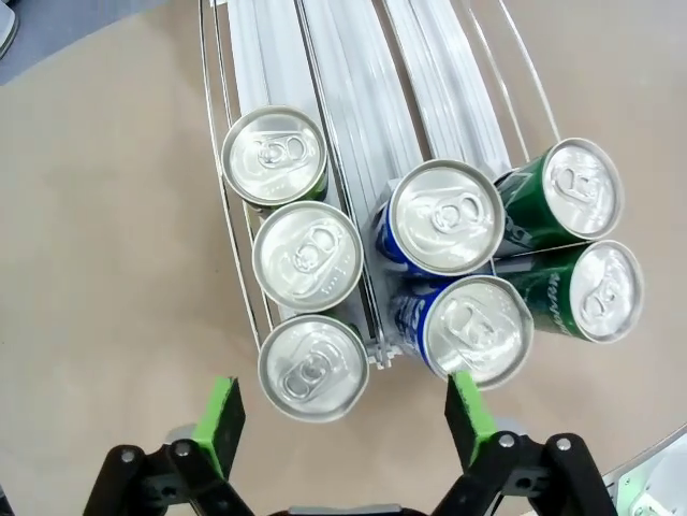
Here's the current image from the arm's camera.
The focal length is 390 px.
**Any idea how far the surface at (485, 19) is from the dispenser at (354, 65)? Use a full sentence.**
As the crow flies, the surface at (485, 19) to the dispenser at (354, 65) is 0.148 metres.

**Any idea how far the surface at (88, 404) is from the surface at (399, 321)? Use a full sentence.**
As the crow flies, the surface at (88, 404) to the surface at (399, 321) is 0.303 metres.

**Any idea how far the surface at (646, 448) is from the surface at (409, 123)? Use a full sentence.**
As the crow flies, the surface at (646, 448) to the surface at (409, 123) is 0.427 metres.

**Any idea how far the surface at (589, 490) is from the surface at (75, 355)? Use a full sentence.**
As the crow flies, the surface at (589, 490) to the surface at (75, 355) is 0.391 metres.

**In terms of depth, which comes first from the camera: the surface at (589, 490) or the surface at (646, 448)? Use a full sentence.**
Comparing the surface at (589, 490) and the surface at (646, 448), the smaller distance from the camera belongs to the surface at (589, 490).

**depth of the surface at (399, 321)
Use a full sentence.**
From the look of it, the surface at (399, 321) is 0.231 metres from the camera.

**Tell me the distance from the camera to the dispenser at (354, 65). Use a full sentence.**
The z-distance from the camera to the dispenser at (354, 65) is 0.304 metres.

